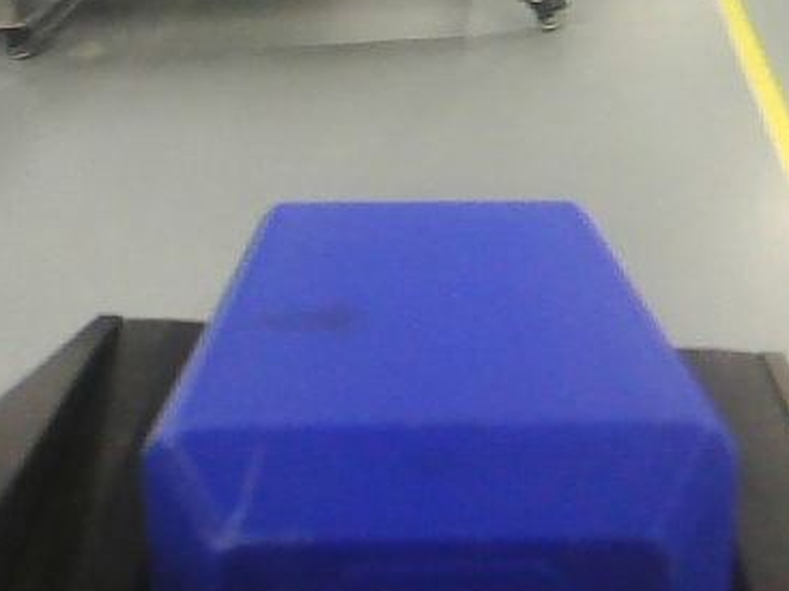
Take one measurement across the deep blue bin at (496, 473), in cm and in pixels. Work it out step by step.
Physical size ≈ 4.2 cm
Edges: (145, 473), (732, 473)
Apparent size = 732 - 145 = 587 px
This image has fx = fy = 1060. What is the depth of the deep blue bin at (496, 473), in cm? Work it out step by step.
Depth = focal length · physical size / apparent size = 1060 · 4.2 / 587 = 7.6 cm
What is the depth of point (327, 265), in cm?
9.9
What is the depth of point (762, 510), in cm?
8.5
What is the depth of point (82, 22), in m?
3.08
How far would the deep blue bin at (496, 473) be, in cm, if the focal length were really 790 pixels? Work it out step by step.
Depth = focal length · physical size / apparent size = 790 · 4.2 / 587 = 5.7 cm
